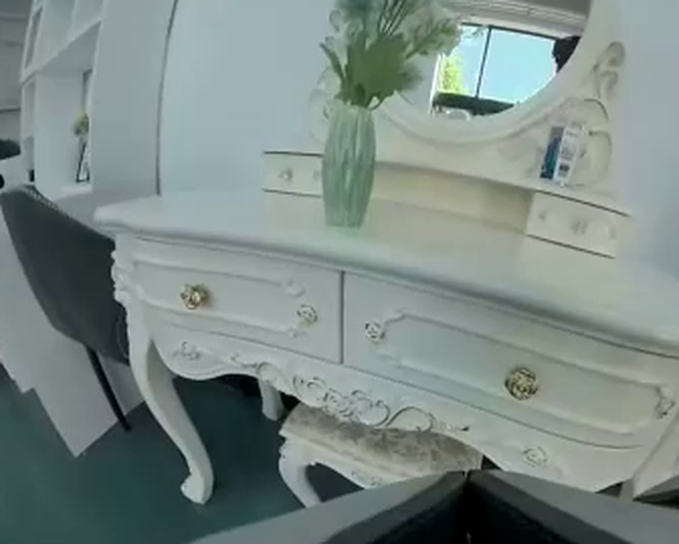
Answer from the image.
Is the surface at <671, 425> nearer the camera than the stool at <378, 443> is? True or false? true
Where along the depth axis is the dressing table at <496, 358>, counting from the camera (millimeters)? 260
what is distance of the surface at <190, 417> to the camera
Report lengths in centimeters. 107.7
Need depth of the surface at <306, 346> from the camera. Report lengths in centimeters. 39.1
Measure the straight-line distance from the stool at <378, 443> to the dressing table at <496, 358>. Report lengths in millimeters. 306
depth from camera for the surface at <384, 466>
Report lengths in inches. 17.4
